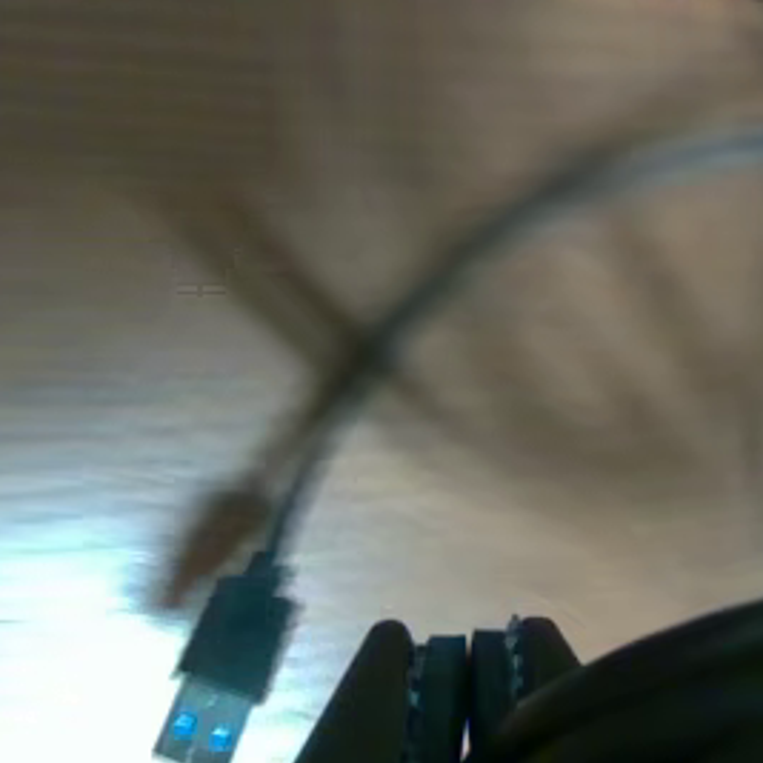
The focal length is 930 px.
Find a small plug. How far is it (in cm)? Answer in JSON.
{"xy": [230, 658], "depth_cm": 16.8}
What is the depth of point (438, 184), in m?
0.180
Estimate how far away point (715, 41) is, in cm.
20.3
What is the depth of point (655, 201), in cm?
20.0
